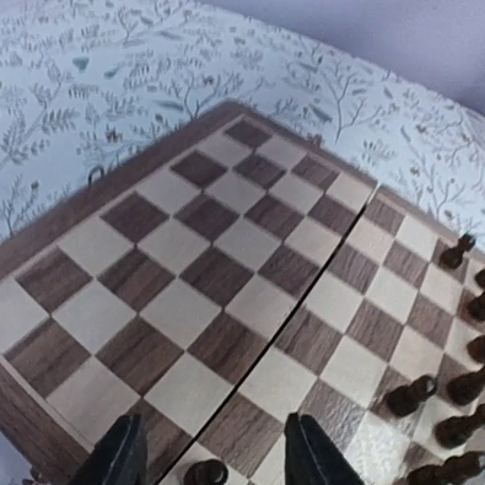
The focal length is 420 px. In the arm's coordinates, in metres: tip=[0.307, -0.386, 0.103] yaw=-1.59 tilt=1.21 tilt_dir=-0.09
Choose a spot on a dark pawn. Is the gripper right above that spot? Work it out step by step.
Dark pawn: at (206, 478)
Spot straight below the gripper: (185, 473)
Offset right in the picture ≈ 0.007 m
Offset up in the picture ≈ -0.003 m
Picture right, in the arm's axes = (cos(yaw), sin(yaw)) = (cos(-1.59), sin(-1.59)) = (-0.019, -1.000)
Picture up, in the arm's axes = (-sin(yaw), cos(yaw)) = (1.000, -0.019)
Move = offset right × picture right + offset up × picture up = 0.007 × (-0.019, -1.000) + (-0.003) × (1.000, -0.019) = (-0.003, -0.007) m
New position = tip + move = (0.307, -0.386) + (-0.003, -0.007) = (0.304, -0.393) m
Length of the move = √((-0.003)² + (-0.007)²) = 0.008 m
Lined up (within 0.02 m)? 0.008 < 0.02, so yes
